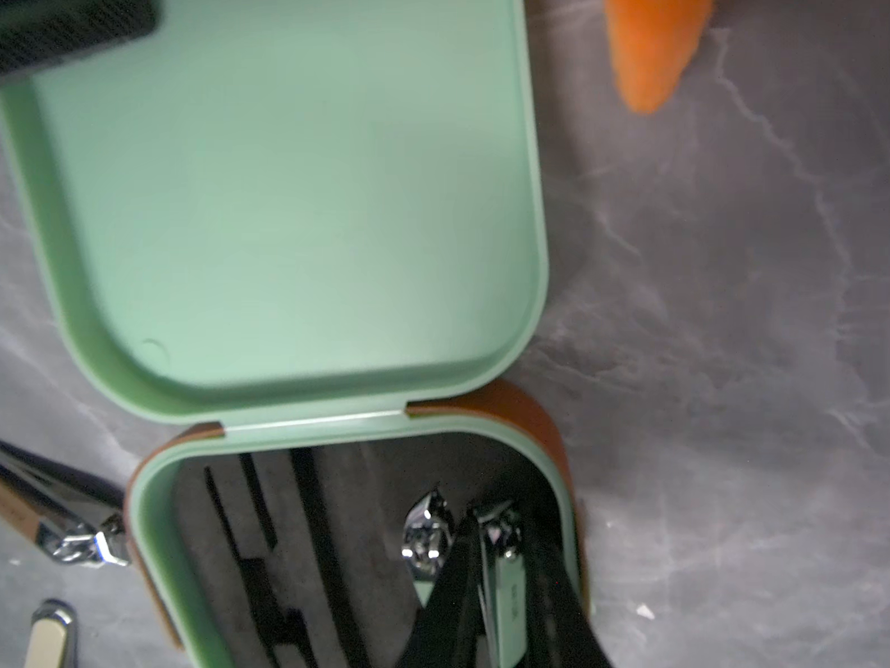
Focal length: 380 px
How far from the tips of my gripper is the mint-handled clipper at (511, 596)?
1.3 centimeters

